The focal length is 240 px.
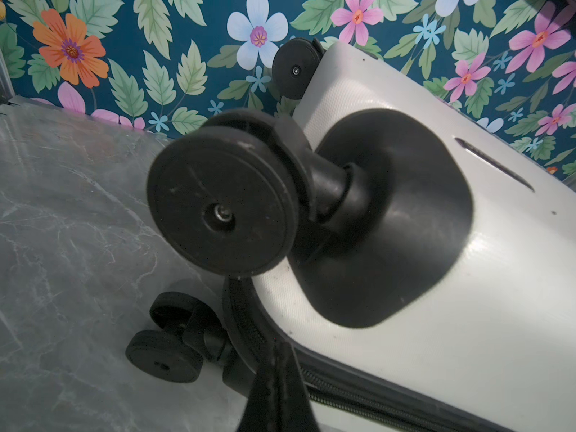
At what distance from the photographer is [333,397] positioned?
145 mm

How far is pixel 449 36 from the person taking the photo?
0.39 metres

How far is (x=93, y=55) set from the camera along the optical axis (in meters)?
0.35

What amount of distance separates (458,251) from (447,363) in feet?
0.22

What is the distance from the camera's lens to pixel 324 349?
0.13 m

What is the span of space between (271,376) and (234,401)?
7.04 inches

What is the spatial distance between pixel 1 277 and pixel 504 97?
29.38 inches

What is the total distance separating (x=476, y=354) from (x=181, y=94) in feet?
1.51

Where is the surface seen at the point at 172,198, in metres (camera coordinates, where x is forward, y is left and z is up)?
(0.091, 0.044, 0.006)

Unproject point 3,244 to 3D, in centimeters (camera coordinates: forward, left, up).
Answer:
(21.8, 26.5, -2.5)

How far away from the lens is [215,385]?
213mm

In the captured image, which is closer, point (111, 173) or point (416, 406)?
point (416, 406)

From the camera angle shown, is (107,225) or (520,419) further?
(107,225)

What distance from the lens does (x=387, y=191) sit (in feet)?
0.32

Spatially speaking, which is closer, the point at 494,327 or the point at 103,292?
the point at 494,327

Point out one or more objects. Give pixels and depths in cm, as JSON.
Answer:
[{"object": "spinner wheel", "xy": [217, 209], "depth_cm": 9.3}]

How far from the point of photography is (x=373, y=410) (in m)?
0.15

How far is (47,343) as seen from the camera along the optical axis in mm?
187
